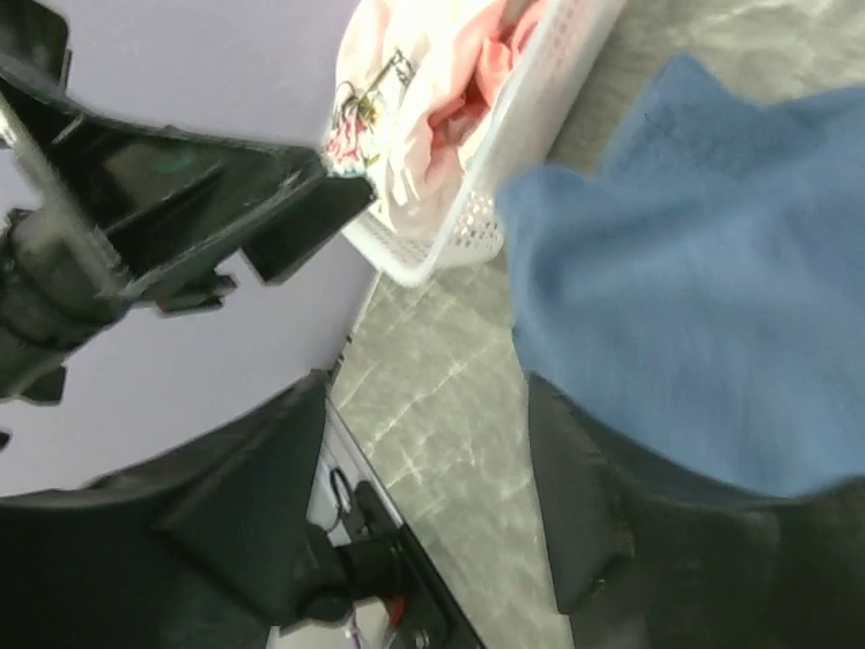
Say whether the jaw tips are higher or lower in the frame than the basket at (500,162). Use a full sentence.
The jaw tips are lower in the frame.
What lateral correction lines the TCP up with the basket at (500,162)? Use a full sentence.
The TCP must translate sideways to align with the basket at (500,162), by 4.8 cm to the right.
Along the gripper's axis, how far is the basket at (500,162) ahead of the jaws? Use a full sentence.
For the fingertips to be even with the basket at (500,162), the arm must advance 28.4 cm.
